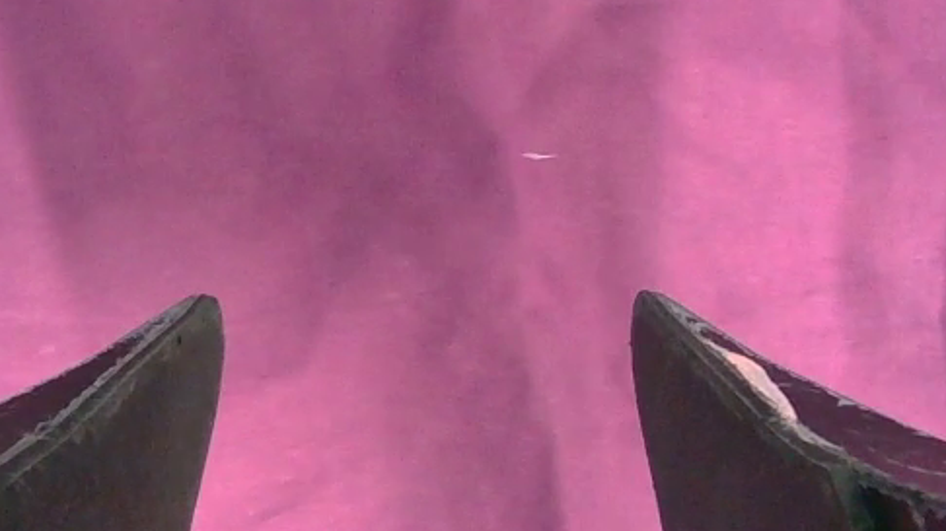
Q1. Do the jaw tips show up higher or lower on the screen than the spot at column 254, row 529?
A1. higher

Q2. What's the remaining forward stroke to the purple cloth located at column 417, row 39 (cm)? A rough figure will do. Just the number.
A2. 6

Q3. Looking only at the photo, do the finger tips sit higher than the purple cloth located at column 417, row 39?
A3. no

